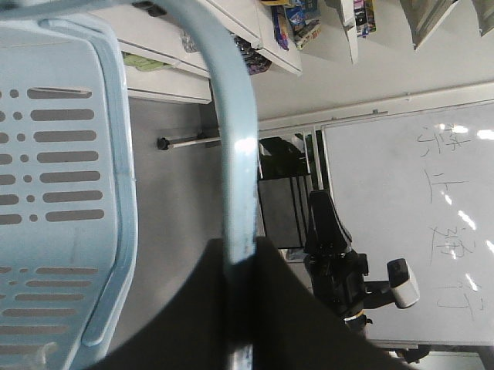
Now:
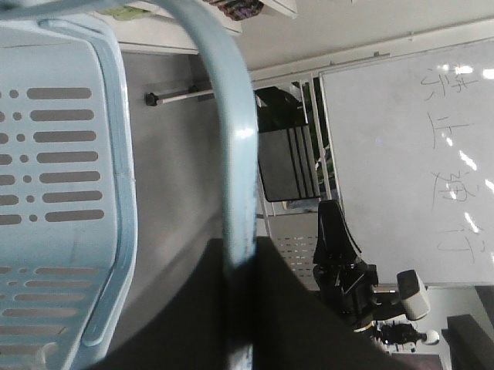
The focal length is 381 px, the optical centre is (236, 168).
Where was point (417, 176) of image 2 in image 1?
[415, 230]
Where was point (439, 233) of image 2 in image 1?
[438, 288]
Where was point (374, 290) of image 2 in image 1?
moved
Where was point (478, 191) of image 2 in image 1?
[475, 247]
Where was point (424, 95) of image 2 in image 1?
[420, 151]
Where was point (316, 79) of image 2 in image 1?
[319, 131]
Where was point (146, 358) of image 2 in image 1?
on the gripper
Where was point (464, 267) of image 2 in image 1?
[463, 324]
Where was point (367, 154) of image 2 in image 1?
[367, 205]
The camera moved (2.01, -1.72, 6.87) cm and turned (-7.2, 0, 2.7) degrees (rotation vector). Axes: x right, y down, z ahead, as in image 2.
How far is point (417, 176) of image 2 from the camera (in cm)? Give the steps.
Match in image 1: (415, 230)
Lens distortion: small
Corrected for the turn = (415, 230) rotated by (7.2, 0, -2.7) degrees = (415, 173)
Disparity in y = 173 - 176 = -3 px, too small to triangulate
Depth ≈ 179.1 cm
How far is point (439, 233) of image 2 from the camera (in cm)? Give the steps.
Match in image 1: (438, 288)
Lens distortion: small
Corrected for the turn = (438, 288) rotated by (7.2, 0, -2.7) degrees = (436, 228)
Disparity in y = 228 - 233 = -5 px, too small to triangulate
Depth ≈ 183.7 cm
